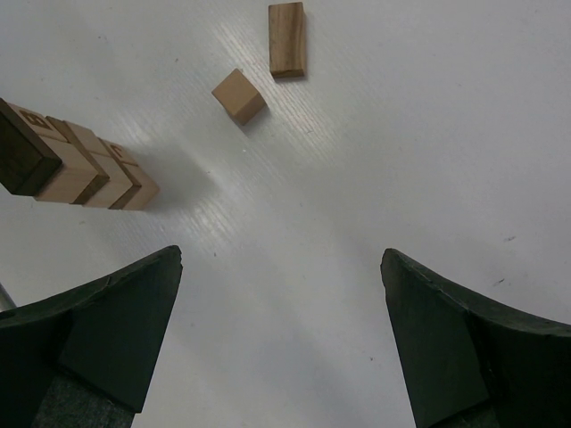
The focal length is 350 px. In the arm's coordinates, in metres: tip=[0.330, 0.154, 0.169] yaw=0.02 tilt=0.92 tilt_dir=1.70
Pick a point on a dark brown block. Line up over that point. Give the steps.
Dark brown block: at (28, 162)
Going straight down, the gripper lands at: (313, 239)
Offset right in the image ≈ -0.149 m
Offset up in the image ≈ 0.047 m
Image right, in the arm's axes = (cos(yaw), sin(yaw)) = (cos(0.02), sin(0.02)) = (1.000, 0.020)
Image up, in the arm's axes = (-sin(yaw), cos(yaw)) = (-0.020, 1.000)
Move = offset right · image right + offset up · image up = -0.149 · (1.000, 0.020) + 0.047 · (-0.020, 1.000) = (-0.150, 0.044) m
Target = tip + move = (0.330, 0.154) + (-0.150, 0.044) = (0.180, 0.198) m
Length of the move = √((-0.150)² + 0.044²) = 0.156 m
Lined up to begin with (within 0.02 m)? 0.156 ≥ 0.02, so no
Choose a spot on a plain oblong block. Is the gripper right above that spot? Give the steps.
Plain oblong block: at (288, 55)
Going straight down, the gripper lands at: (313, 239)
Offset right in the image ≈ -0.020 m
Offset up in the image ≈ 0.155 m
Image right, in the arm's axes = (cos(yaw), sin(yaw)) = (cos(0.02), sin(0.02)) = (1.000, 0.020)
Image up, in the arm's axes = (-sin(yaw), cos(yaw)) = (-0.020, 1.000)
Move = offset right · image right + offset up · image up = -0.020 · (1.000, 0.020) + 0.155 · (-0.020, 1.000) = (-0.023, 0.155) m
Target = tip + move = (0.330, 0.154) + (-0.023, 0.155) = (0.307, 0.309) m
Length of the move = √((-0.023)² + 0.155²) = 0.157 m
Lined up (within 0.02 m)? 0.157 ≥ 0.02, so no
